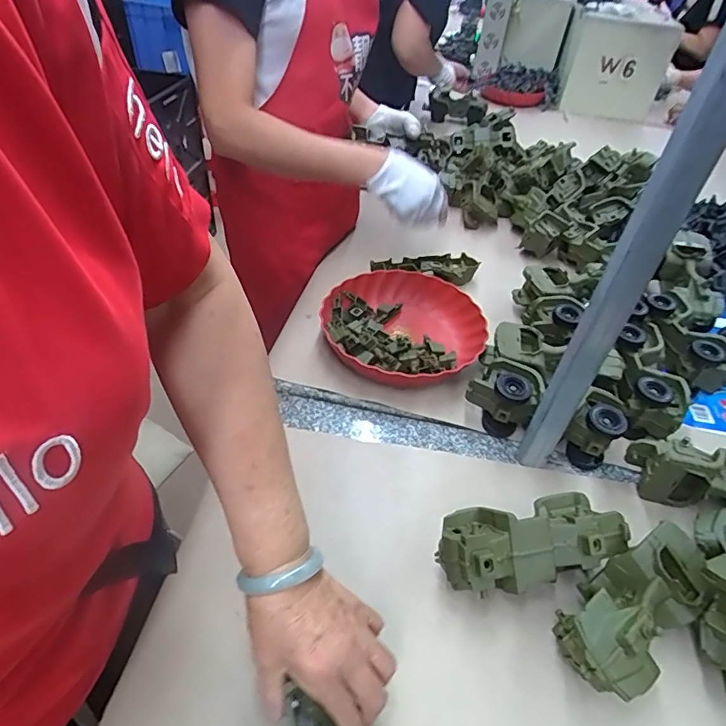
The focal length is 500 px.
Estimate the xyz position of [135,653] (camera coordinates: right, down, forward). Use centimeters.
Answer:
(-20.1, 25.6, 43.8)

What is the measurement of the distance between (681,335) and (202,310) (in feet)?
2.332

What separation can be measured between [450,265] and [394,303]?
15.4 centimetres

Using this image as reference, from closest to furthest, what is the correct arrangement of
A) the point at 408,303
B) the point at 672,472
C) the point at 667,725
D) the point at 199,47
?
the point at 667,725 → the point at 672,472 → the point at 199,47 → the point at 408,303

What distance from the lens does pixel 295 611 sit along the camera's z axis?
0.357 metres

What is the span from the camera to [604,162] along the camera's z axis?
1.124 m

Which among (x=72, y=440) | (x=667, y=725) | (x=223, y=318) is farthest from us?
(x=667, y=725)

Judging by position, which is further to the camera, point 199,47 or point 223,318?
point 199,47

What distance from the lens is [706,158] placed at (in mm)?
402

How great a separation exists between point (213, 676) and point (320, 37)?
0.833 m

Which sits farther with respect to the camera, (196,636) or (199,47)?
(199,47)

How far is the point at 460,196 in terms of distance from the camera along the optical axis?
1118mm

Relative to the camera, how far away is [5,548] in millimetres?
170

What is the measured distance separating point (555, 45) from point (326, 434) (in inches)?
92.42

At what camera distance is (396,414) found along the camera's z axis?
0.674 m

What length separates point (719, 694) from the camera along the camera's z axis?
0.459 m

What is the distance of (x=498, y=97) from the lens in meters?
1.975

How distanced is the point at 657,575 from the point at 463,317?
0.447 meters

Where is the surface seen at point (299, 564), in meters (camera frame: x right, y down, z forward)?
(-0.048, 0.151, 0.373)

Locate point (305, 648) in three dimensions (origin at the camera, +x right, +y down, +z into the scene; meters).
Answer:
(-0.041, 0.202, 0.352)

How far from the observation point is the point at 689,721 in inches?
17.56

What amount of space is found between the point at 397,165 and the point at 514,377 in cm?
34.0
